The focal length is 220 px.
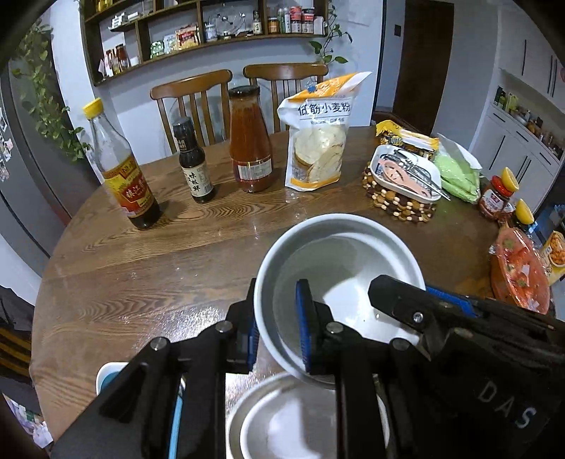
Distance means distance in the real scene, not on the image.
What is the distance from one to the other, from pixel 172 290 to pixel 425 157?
1.952 feet

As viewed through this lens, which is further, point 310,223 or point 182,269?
point 182,269

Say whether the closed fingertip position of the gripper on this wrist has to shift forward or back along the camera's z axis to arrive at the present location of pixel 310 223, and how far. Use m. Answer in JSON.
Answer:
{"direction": "back", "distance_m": 0.027}

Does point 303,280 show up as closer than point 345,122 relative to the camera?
Yes

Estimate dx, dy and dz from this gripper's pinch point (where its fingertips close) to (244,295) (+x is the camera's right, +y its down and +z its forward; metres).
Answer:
(-0.049, 0.048, 0.134)

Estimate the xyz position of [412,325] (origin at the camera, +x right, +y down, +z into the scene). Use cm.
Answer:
(5.6, 4.1, 7.6)

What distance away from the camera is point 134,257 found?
302 mm

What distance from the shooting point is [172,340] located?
0.727 feet

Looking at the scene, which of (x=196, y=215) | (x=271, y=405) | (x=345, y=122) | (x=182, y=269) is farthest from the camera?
(x=196, y=215)

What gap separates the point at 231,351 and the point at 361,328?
0.082 meters

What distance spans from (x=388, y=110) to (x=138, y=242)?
3.862 m

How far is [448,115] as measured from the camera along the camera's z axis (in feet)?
5.917

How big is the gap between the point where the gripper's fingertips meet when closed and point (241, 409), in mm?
122

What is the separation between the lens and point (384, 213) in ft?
1.155

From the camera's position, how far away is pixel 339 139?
0.329 meters

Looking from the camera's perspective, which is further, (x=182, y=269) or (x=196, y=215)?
(x=196, y=215)

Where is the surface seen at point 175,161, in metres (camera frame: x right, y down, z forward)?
(-0.275, -0.176, 0.484)

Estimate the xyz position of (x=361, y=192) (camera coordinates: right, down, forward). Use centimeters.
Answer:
(14.7, -7.3, 38.8)

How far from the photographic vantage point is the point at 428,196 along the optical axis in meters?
0.328

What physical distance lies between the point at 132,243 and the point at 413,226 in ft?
1.640

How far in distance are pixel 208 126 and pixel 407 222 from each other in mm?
1095

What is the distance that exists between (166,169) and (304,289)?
0.501m

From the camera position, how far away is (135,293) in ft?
0.856

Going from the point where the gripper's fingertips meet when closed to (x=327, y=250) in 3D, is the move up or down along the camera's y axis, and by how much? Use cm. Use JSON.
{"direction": "up", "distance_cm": 2.4}

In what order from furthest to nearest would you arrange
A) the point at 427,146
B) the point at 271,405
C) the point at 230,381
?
the point at 427,146 → the point at 230,381 → the point at 271,405

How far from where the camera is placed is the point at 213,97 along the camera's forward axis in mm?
1023

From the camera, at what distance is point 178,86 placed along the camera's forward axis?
81.1 centimetres
